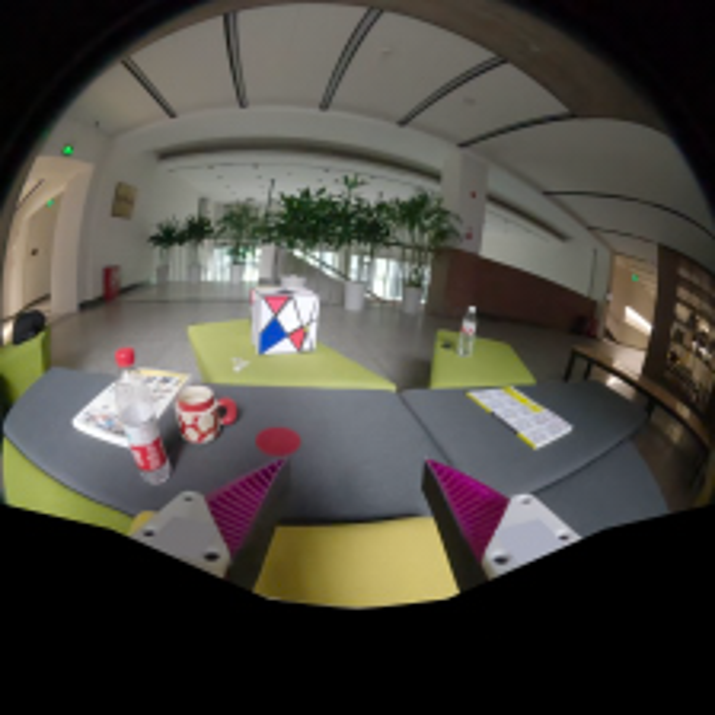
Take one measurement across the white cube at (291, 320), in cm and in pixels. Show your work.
True size ≈ 22.1 cm
Edges: (253, 320), (317, 320)
Size in pixels = 317 − 253 = 64 px
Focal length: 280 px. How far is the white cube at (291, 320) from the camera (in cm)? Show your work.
Distance = focal length × true size ÷ size in pixels = 280 × 22.1 ÷ 64 = 96.7 cm
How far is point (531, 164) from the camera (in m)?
3.041
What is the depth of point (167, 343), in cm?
194.0
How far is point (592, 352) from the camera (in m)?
1.966
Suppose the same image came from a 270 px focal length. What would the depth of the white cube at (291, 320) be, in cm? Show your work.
Distance = focal length × true size ÷ size in pixels = 270 × 22.1 ÷ 64 = 93.2 cm
